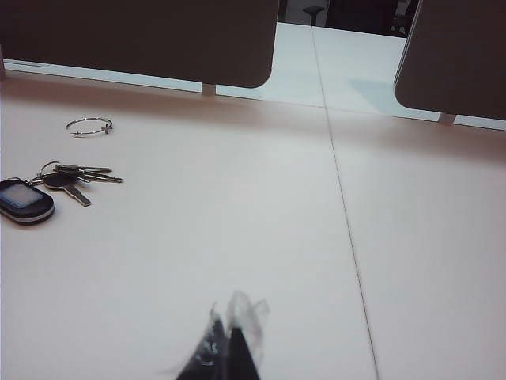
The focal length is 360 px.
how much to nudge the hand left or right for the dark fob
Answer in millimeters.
Left 201 millimeters.
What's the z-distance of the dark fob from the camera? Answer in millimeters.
~324 millimeters.
